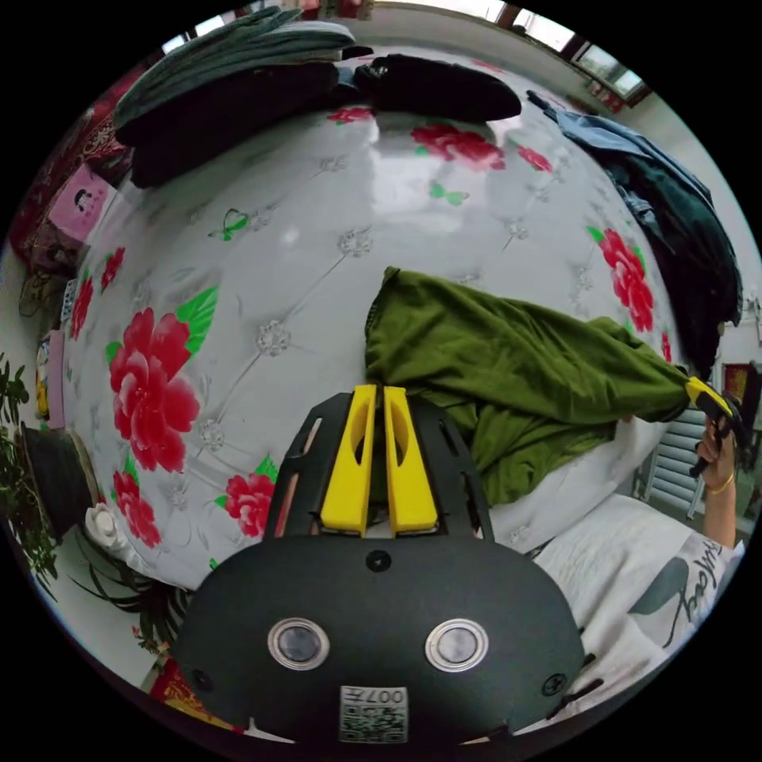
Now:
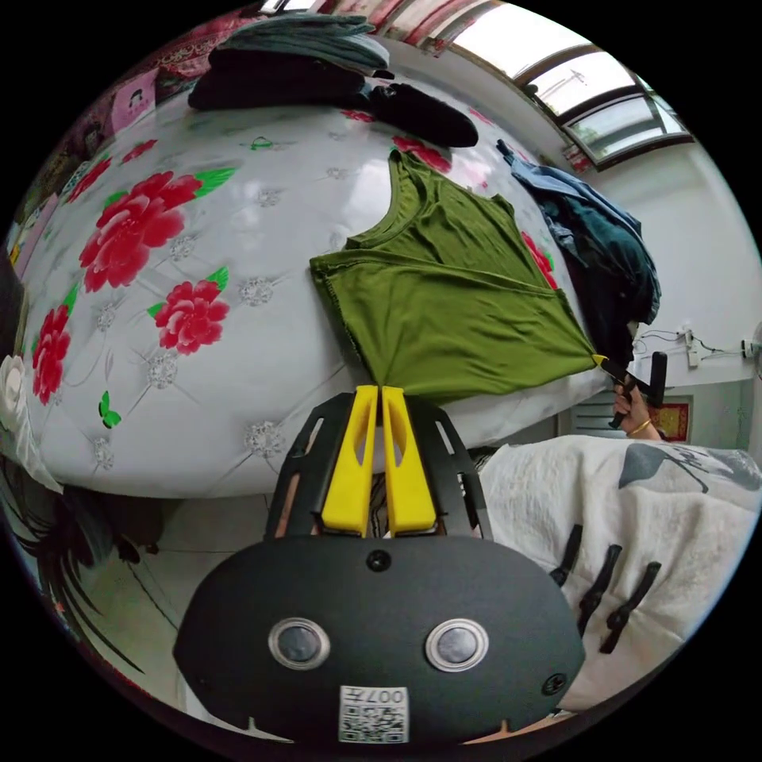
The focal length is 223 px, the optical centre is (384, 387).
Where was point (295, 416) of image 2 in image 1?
hidden
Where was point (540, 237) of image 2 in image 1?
[621, 222]
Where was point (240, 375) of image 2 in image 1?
hidden
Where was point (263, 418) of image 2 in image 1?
hidden
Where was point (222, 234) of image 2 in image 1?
[244, 411]
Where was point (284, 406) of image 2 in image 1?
hidden
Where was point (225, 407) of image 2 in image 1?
hidden
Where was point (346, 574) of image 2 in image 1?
on the gripper
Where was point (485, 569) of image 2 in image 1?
on the gripper
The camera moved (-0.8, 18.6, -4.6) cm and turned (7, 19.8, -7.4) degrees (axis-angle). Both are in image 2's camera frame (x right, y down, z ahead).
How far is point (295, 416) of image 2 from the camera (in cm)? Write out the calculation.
Match in image 1: hidden, so can't triangulate
Estimated depth ~ 18.8 cm
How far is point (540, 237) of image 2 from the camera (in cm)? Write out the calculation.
Match in image 1: (621, 222)
Lens distortion: too large to triangulate
Estimated depth ~ 46.2 cm
